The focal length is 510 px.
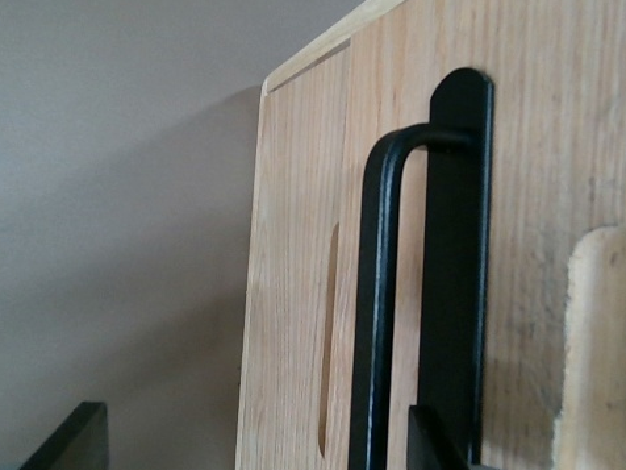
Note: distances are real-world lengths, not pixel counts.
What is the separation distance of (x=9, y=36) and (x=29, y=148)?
0.07 metres

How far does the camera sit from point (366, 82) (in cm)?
22.8

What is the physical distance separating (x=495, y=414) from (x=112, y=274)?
28.5 cm

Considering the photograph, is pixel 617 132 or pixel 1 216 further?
pixel 1 216

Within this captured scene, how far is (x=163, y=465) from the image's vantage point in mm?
375

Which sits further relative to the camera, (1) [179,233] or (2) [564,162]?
(1) [179,233]

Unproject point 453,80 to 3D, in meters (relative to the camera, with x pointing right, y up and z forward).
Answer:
(0.047, 0.052, 0.172)

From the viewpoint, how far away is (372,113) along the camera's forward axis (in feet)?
0.72

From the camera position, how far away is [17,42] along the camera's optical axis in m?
0.33

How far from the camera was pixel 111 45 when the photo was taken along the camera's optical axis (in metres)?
0.35

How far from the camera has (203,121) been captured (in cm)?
37.8

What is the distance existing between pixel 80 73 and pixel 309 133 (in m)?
0.17

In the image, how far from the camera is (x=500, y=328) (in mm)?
150

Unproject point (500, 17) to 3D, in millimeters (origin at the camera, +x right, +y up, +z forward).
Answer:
(58, 67, 158)

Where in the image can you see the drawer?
(393, 295)

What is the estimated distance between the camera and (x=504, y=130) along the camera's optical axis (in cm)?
15.4

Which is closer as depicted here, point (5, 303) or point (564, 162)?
point (564, 162)

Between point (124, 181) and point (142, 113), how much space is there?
0.165ft
